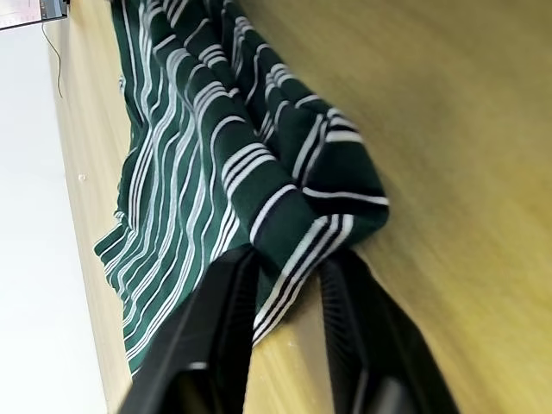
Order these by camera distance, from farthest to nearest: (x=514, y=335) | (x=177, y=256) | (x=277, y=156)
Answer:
1. (x=177, y=256)
2. (x=277, y=156)
3. (x=514, y=335)

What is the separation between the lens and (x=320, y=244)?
7.5cm

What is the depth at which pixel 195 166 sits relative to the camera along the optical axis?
0.482 ft

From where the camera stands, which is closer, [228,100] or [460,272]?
[460,272]

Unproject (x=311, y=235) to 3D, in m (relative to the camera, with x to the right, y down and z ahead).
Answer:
(0.009, 0.003, 0.074)

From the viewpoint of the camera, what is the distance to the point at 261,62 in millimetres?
104

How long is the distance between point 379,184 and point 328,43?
58 millimetres

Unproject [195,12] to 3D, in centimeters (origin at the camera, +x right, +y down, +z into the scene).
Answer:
(-4.2, -10.5, 13.0)

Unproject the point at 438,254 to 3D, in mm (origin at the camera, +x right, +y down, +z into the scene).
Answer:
(44, 8, 73)

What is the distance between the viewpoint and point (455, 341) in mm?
71

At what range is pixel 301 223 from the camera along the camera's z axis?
0.075 meters

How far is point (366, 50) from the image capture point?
84 mm

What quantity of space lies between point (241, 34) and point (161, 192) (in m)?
0.119

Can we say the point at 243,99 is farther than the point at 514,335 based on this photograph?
Yes

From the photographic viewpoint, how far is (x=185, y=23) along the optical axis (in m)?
0.132

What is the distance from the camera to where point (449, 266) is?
0.233ft

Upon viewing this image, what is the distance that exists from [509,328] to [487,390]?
0.70 inches

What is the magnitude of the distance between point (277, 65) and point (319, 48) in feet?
0.055

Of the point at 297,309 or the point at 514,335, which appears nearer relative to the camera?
the point at 514,335

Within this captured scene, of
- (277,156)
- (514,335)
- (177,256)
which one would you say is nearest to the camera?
(514,335)

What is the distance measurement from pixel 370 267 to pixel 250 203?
0.043 meters

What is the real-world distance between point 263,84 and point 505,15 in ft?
0.242

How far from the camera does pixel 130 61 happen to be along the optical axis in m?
0.211
